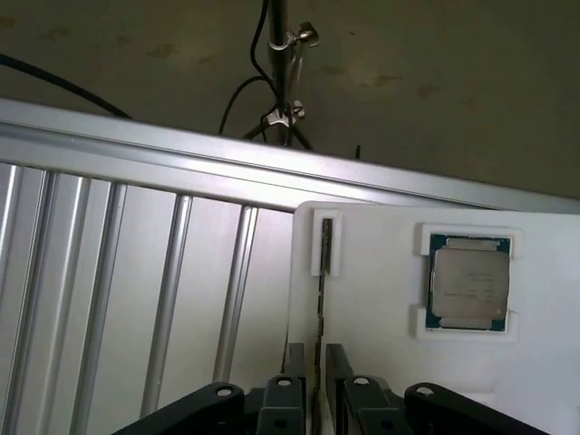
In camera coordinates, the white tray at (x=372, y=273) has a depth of 20.7 cm.
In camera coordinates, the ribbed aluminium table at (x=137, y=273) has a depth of 21.2 cm.
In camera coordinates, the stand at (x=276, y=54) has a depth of 40.4 cm.
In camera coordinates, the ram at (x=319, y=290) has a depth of 18.8 cm.
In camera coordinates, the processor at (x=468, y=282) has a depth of 19.5 cm.
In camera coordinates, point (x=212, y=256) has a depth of 21.3 cm.
